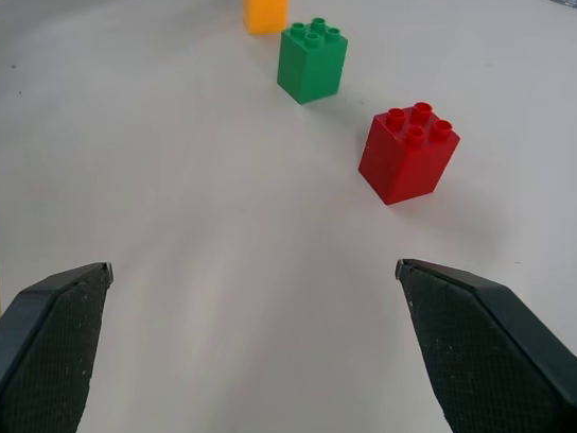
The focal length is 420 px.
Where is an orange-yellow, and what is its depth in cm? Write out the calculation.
Pixel: (266, 9)
Endpoints: (243, 12), (286, 12)
Size in pixels = 286 - 243 = 43 px
Actual size ≈ 3.5 cm
Depth = focal length * actual size / size in pixels = 420 * 3.5 / 43 = 34.2 cm
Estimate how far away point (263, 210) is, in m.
0.224
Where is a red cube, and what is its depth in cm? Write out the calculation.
Pixel: (411, 151)
Endpoints: (381, 198), (429, 105)
Size in pixels = sqrt((429 - 381)^2 + (198 - 105)^2) = 105 px
Actual size ≈ 5.3 cm
Depth = focal length * actual size / size in pixels = 420 * 5.3 / 105 = 21.2 cm
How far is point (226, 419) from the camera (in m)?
0.156
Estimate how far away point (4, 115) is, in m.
0.278
